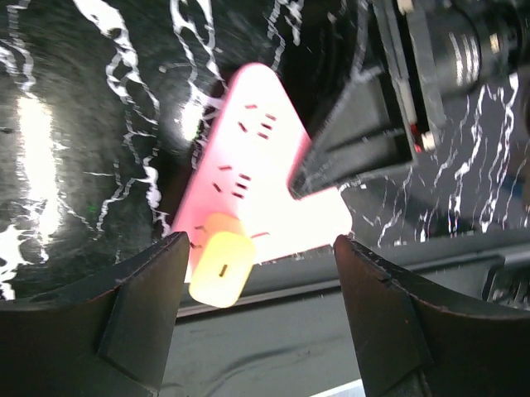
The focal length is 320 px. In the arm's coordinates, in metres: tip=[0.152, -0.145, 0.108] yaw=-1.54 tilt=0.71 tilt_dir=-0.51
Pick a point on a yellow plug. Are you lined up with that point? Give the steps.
Yellow plug: pixel (221, 272)
Spot straight below the gripper: (219, 204)
Error right in the image ≈ -0.012 m
Error up in the image ≈ -0.025 m
Image right, in the arm's axes = (cos(yaw), sin(yaw)) = (cos(-1.54), sin(-1.54)) = (0.031, -1.000)
Image up, in the arm's axes = (-sin(yaw), cos(yaw)) = (1.000, 0.031)
Move = error right × image right + error up × image up = -0.012 × (0.031, -1.000) + (-0.025) × (1.000, 0.031) = (-0.025, 0.011) m
Goal = tip + move = (0.152, -0.145) + (-0.025, 0.011) = (0.127, -0.134) m
Distance to move = √((-0.025)² + 0.011²) = 0.027 m
Lined up (within 0.02 m)? 0.027 ≥ 0.02, so no
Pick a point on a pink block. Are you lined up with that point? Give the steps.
Pink block: pixel (258, 142)
Spot straight below the gripper: (219, 204)
Error right in the image ≈ 0.026 m
Error up in the image ≈ 0.039 m
Image right, in the arm's axes = (cos(yaw), sin(yaw)) = (cos(-1.54), sin(-1.54)) = (0.031, -1.000)
Image up, in the arm's axes = (-sin(yaw), cos(yaw)) = (1.000, 0.031)
Move = error right × image right + error up × image up = 0.026 × (0.031, -1.000) + 0.039 × (1.000, 0.031) = (0.040, -0.025) m
Goal = tip + move = (0.152, -0.145) + (0.040, -0.025) = (0.192, -0.170) m
Distance to move = √(0.040² + (-0.025)²) = 0.047 m
Lined up (within 0.02 m)? 0.047 ≥ 0.02, so no
